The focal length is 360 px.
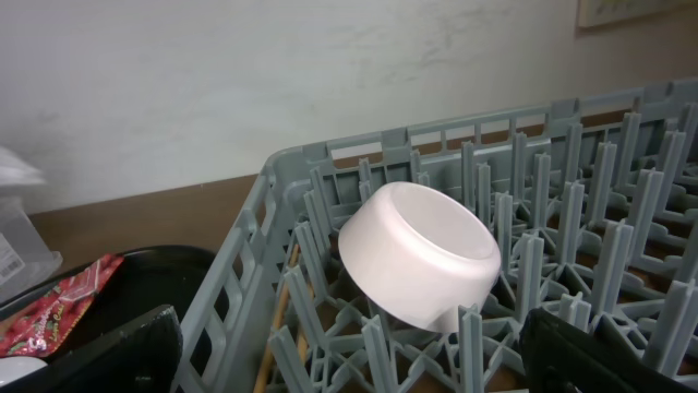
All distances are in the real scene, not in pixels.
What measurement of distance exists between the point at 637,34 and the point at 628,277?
1.486 ft

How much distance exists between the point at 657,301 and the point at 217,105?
0.60 meters

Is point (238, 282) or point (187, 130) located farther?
point (187, 130)

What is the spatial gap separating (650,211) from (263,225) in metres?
0.32

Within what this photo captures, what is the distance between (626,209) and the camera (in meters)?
0.35

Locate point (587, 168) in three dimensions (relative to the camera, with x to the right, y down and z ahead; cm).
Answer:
(28.6, -3.2, 41.6)

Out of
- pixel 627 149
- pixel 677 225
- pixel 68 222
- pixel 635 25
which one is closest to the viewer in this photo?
pixel 677 225

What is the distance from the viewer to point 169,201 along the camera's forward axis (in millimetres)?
621

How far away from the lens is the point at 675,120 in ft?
1.28

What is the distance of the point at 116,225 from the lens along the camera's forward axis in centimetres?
58.1

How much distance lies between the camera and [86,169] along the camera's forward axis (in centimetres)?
65.2

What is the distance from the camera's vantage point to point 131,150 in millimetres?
632

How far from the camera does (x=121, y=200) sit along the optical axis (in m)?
0.67

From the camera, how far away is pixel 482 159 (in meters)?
0.41

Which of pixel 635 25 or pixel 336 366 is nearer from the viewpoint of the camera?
pixel 336 366

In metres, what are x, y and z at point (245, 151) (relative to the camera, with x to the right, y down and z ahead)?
(-0.177, -0.078, 0.628)

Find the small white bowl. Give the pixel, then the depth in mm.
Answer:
[420, 253], 214 mm

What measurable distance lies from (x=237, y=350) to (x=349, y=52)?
0.46 m
